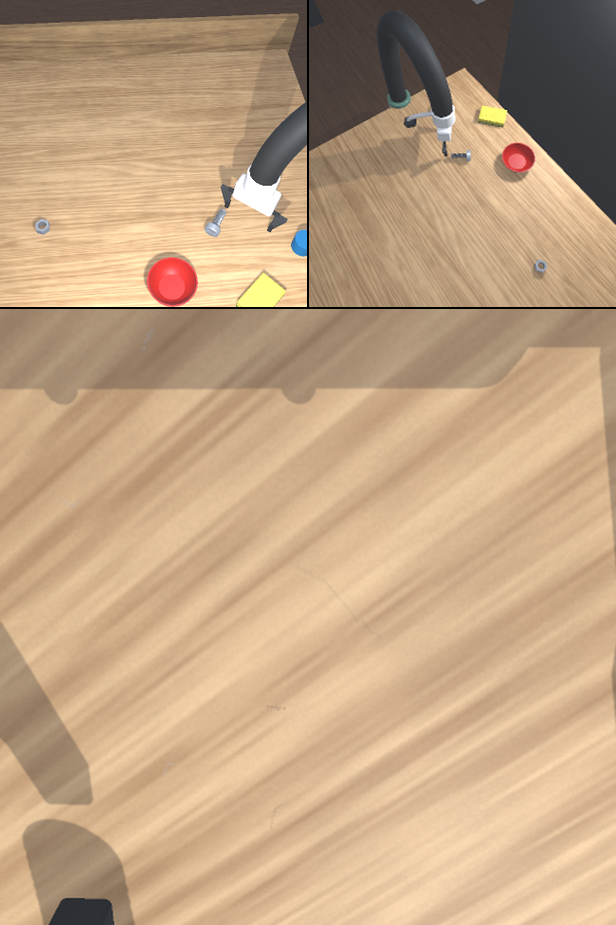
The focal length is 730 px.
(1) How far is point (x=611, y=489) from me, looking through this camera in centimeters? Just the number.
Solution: 13
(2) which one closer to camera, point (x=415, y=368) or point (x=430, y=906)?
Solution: point (x=415, y=368)
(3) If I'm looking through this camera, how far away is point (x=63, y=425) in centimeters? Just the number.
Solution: 13
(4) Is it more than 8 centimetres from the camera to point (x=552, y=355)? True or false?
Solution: true
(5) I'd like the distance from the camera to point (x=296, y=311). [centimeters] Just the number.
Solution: 12
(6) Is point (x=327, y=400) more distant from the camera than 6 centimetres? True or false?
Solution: true
